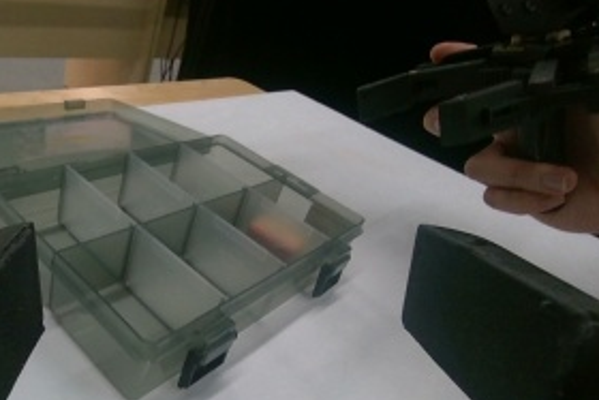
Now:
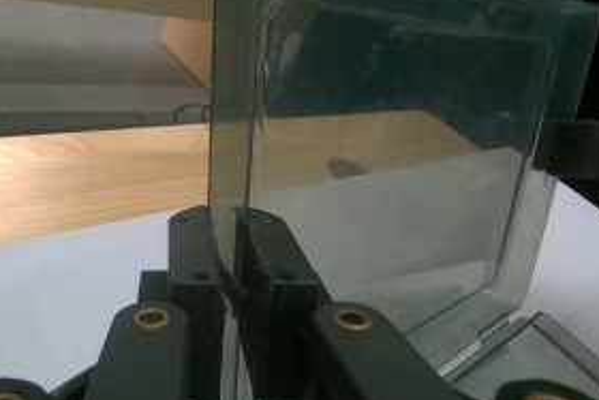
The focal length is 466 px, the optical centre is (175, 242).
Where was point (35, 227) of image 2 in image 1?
out of view
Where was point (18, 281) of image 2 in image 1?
out of view
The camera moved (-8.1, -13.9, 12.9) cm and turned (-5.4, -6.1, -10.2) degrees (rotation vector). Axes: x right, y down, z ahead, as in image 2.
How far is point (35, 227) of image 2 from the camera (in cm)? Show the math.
In image 1: out of view, so can't triangulate
Estimated depth ~ 24.3 cm
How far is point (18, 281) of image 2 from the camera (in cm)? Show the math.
In image 1: out of view, so can't triangulate
Estimated depth ~ 19.2 cm
